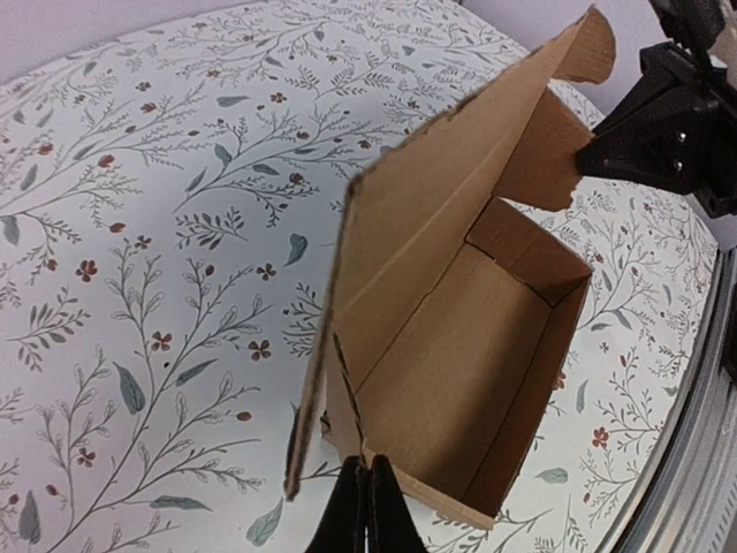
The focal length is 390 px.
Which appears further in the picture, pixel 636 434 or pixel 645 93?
pixel 636 434

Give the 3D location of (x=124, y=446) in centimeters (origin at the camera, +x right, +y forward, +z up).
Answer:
(-13.7, 18.0, -10.0)

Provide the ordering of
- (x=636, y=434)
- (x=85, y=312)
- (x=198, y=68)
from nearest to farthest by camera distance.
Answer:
(x=85, y=312) → (x=636, y=434) → (x=198, y=68)

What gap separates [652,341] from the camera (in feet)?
1.024

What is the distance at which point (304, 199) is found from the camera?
295mm

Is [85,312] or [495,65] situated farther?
[495,65]

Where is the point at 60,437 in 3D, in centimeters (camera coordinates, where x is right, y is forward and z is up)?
(-18.0, 16.9, -9.8)

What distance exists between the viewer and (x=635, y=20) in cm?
44.8

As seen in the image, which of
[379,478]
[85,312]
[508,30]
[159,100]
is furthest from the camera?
[508,30]

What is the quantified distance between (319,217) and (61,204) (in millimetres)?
210

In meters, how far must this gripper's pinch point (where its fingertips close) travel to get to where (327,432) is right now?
0.125

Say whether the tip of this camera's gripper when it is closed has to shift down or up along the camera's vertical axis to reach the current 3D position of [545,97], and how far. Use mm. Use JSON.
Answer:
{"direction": "up", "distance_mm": 142}

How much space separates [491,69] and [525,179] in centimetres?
37.2

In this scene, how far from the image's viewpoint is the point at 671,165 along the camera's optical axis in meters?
0.168

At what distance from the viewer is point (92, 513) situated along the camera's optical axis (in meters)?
0.154

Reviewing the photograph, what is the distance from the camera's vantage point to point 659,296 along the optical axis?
0.347 m

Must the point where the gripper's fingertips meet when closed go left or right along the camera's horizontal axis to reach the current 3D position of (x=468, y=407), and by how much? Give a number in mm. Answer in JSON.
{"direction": "right", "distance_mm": 65}

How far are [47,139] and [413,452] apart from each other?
0.397 metres

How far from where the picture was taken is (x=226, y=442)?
0.198 metres

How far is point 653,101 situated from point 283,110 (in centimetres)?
30.3

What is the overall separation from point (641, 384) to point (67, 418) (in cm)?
44.1

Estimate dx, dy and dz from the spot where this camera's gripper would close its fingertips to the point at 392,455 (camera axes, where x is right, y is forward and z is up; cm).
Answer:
(1.6, 11.9, -5.5)

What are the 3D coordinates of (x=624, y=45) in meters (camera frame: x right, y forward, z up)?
(0.436, 0.485, 0.378)

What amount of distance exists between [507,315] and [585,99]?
497 mm

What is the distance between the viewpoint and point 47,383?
0.595 feet

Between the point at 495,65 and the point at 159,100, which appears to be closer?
the point at 159,100

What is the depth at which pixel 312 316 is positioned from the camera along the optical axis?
0.820 feet
